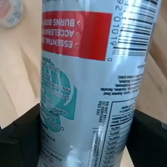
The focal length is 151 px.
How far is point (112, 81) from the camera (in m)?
0.065
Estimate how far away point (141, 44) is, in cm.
6.5
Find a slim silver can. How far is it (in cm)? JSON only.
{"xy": [91, 79], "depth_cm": 6.4}
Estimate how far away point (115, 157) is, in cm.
8.0
